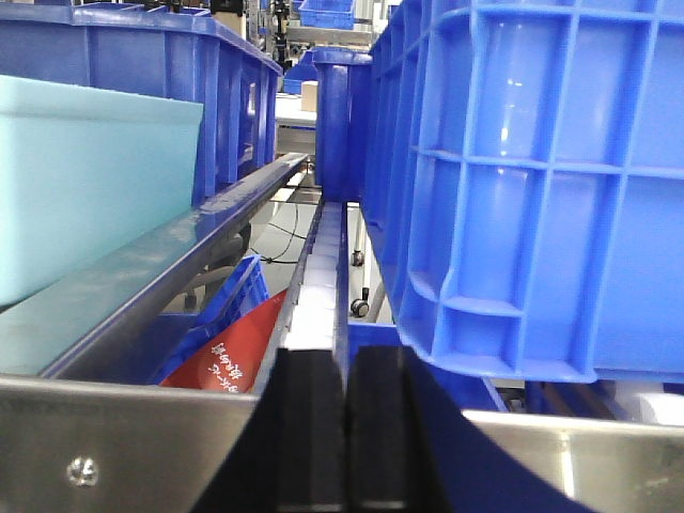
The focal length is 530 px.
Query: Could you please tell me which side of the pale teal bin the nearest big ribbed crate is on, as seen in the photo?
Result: To its right
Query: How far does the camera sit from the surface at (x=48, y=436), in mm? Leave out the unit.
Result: 157
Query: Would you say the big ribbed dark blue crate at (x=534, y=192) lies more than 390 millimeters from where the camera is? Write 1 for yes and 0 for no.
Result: 0
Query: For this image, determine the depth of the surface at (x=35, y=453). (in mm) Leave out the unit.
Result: 155
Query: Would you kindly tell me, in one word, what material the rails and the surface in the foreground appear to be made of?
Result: Metal
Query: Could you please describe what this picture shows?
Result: A low view along a metal surface shows large blue plastic crates on the right and further back, a pale teal bin on the left, and a red item with white writing lower down between metal rails, with dark gripper parts at the bottom edge.
